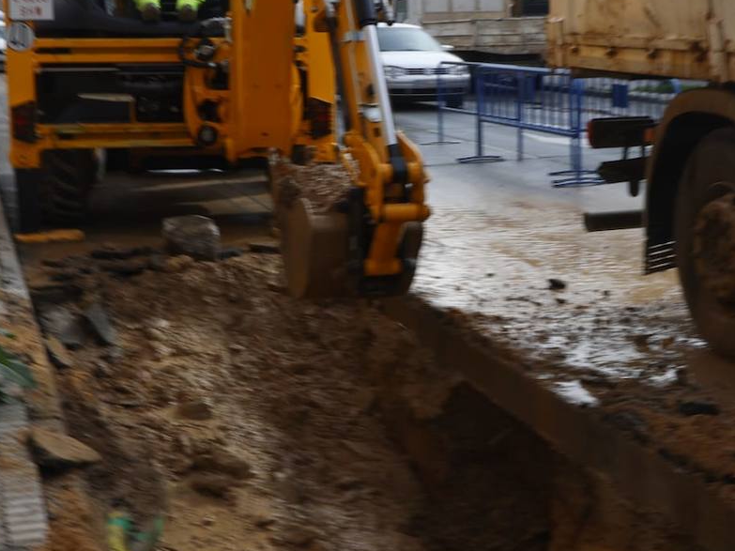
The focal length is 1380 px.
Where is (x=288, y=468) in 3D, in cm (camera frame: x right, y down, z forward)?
(-41, 102, 734)

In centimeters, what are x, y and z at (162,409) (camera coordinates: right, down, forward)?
(-113, 74, 773)

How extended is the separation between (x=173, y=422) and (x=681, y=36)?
3366 mm

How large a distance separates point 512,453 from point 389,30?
57.5 ft

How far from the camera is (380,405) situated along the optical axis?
8206 mm

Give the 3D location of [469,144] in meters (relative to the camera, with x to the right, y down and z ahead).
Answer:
(1.36, -1.75, 18.41)

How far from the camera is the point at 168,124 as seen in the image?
11.2 metres

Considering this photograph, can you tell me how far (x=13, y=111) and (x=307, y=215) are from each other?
512cm

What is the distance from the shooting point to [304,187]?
702 centimetres

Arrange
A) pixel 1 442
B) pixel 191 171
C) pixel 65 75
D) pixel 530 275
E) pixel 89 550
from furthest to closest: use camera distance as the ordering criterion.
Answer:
pixel 191 171, pixel 65 75, pixel 530 275, pixel 1 442, pixel 89 550

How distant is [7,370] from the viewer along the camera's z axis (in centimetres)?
645

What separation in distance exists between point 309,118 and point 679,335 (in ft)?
11.1

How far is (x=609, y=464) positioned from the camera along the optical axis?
244 inches

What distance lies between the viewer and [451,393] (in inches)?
302

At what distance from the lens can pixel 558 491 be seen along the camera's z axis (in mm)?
6757

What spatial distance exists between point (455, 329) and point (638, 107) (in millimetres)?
5265

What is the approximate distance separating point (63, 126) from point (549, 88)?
18.3 feet

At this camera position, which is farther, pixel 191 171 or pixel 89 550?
pixel 191 171

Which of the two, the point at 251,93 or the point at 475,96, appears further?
the point at 475,96

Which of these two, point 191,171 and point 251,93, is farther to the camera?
point 191,171

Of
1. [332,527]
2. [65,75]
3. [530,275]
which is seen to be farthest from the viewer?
[65,75]

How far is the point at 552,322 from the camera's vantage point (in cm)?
802

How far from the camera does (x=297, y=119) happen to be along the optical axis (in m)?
9.74
